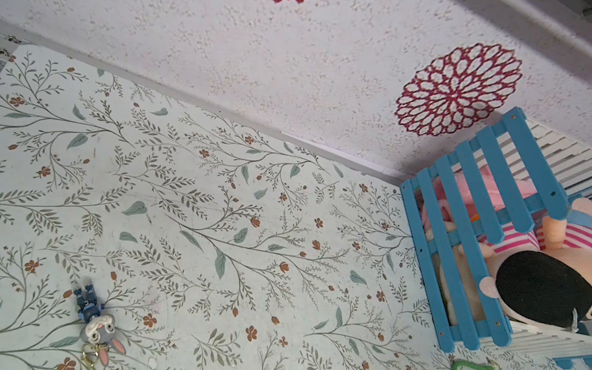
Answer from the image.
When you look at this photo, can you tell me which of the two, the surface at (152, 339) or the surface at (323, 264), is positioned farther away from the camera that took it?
The surface at (323, 264) is the farther one.

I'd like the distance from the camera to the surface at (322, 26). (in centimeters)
About 49.4 cm.

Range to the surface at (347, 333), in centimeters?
Approximately 46.4 cm.

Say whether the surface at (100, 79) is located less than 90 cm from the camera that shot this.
yes

